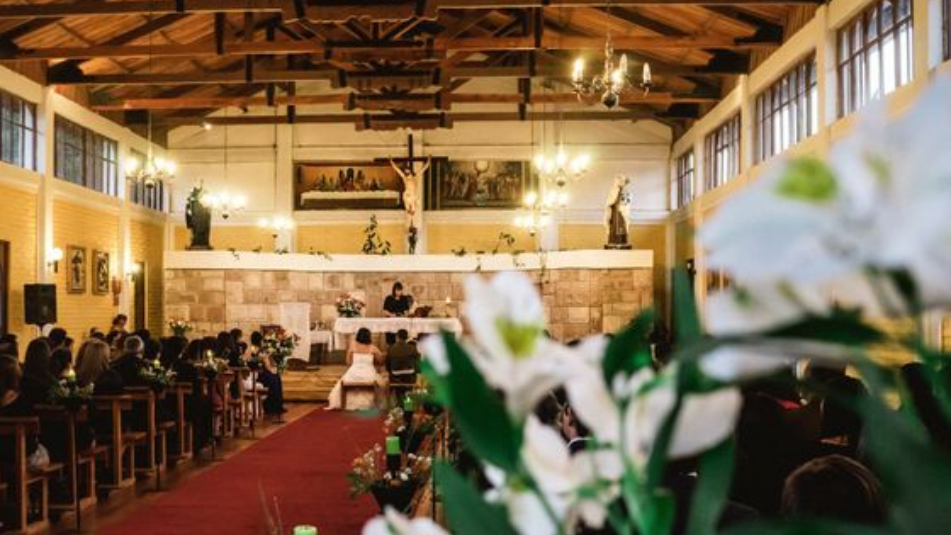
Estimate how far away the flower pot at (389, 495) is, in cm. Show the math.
Opposite edges: (371, 491), (414, 491)
Actual size ≈ 22.7 cm
Apparent size = 414 - 371 = 43 px
Focal length ≈ 970 px
Distance = focal length × actual size / apparent size = 970 × 22.7 / 43 = 512.1 cm
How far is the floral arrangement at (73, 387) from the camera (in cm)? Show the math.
Opposite edges: (50, 390), (93, 390)
Actual size ≈ 31.3 cm
Apparent size = 93 - 50 = 43 px
Distance = focal length × actual size / apparent size = 970 × 31.3 / 43 = 706.1 cm
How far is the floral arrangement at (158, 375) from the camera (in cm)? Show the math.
Opposite edges: (139, 375), (174, 375)
Actual size ≈ 32.7 cm
Apparent size = 174 - 139 = 35 px
Distance = focal length × actual size / apparent size = 970 × 32.7 / 35 = 906.3 cm
